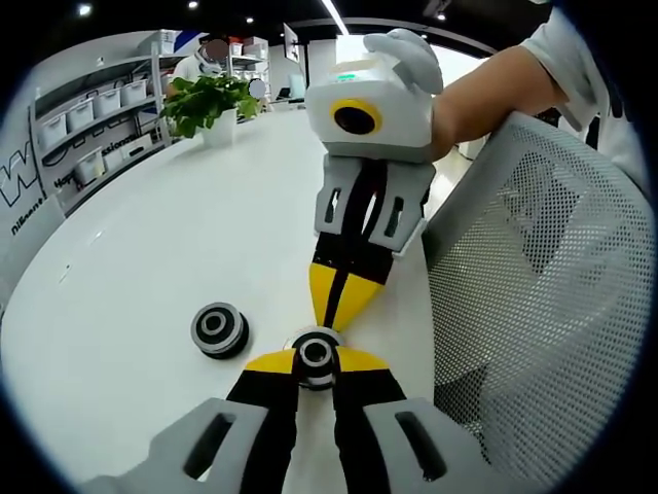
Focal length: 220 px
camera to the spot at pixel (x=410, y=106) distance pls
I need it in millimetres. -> 84
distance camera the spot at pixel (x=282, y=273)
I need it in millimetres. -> 196
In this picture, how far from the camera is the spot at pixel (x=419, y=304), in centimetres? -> 16.7
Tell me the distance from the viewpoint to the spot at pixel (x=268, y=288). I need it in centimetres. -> 18.3
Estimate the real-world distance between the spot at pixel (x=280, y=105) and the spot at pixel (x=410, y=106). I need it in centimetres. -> 211.3
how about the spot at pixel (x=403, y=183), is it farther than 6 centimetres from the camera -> Yes
